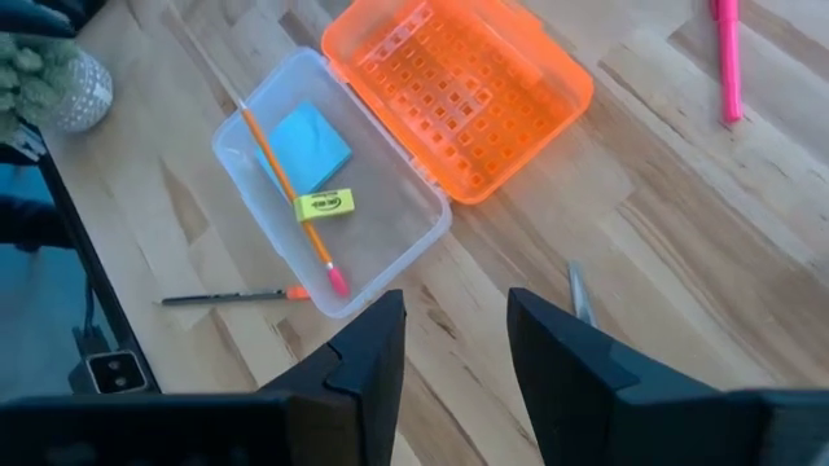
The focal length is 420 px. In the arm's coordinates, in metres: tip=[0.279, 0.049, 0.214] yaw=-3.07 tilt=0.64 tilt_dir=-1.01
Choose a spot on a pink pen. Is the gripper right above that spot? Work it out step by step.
Pink pen: pixel (728, 57)
Going straight down, the gripper lands at: (534, 314)
Error right in the image ≈ 0.148 m
Error up in the image ≈ 0.184 m
Image right, in the arm's axes = (cos(yaw), sin(yaw)) = (cos(-3.07), sin(-3.07)) = (-0.997, -0.072)
Image up, in the arm's axes = (-sin(yaw), cos(yaw)) = (0.072, -0.997)
Move = error right × image right + error up × image up = 0.148 × (-0.997, -0.072) + 0.184 × (0.072, -0.997) = (-0.134, -0.194) m
Goal = tip + move = (0.279, 0.049) + (-0.134, -0.194) = (0.145, -0.145) m
Distance to move = √((-0.134)² + (-0.194)²) = 0.236 m
Lined up (within 0.02 m)? 0.236 ≥ 0.02, so no
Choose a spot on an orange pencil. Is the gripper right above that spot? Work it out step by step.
Orange pencil: pixel (288, 194)
Going straight down, the gripper lands at: (534, 314)
Error right in the image ≈ -0.211 m
Error up in the image ≈ 0.107 m
Image right, in the arm's axes = (cos(yaw), sin(yaw)) = (cos(-3.07), sin(-3.07)) = (-0.997, -0.072)
Image up, in the arm's axes = (-sin(yaw), cos(yaw)) = (0.072, -0.997)
Move = error right × image right + error up × image up = -0.211 × (-0.997, -0.072) + 0.107 × (0.072, -0.997) = (0.218, -0.091) m
Goal = tip + move = (0.279, 0.049) + (0.218, -0.091) = (0.497, -0.042) m
Distance to move = √(0.218² + (-0.091)²) = 0.236 m
Lined up (within 0.02 m)? 0.236 ≥ 0.02, so no
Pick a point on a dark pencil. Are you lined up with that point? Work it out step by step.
Dark pencil: pixel (232, 297)
Going straight down, the gripper lands at: (534, 314)
Error right in the image ≈ -0.271 m
Error up in the image ≈ 0.016 m
Image right, in the arm's axes = (cos(yaw), sin(yaw)) = (cos(-3.07), sin(-3.07)) = (-0.997, -0.072)
Image up, in the arm's axes = (-sin(yaw), cos(yaw)) = (0.072, -0.997)
Move = error right × image right + error up × image up = -0.271 × (-0.997, -0.072) + 0.016 × (0.072, -0.997) = (0.271, 0.004) m
Goal = tip + move = (0.279, 0.049) + (0.271, 0.004) = (0.550, 0.053) m
Distance to move = √(0.271² + 0.004²) = 0.271 m
Lined up (within 0.02 m)? 0.271 ≥ 0.02, so no
